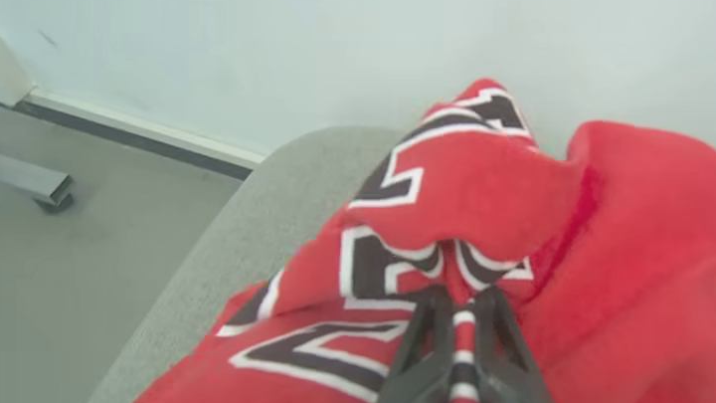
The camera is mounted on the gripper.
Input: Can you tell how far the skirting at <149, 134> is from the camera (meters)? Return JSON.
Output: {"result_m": 0.764}
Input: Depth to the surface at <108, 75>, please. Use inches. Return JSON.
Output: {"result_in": 27.1}
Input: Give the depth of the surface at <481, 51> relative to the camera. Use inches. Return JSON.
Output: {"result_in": 16.5}
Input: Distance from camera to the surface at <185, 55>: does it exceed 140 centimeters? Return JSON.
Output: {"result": false}
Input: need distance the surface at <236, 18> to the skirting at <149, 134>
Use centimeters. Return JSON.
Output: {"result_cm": 31.3}
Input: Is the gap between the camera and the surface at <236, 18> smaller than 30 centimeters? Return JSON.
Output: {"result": false}
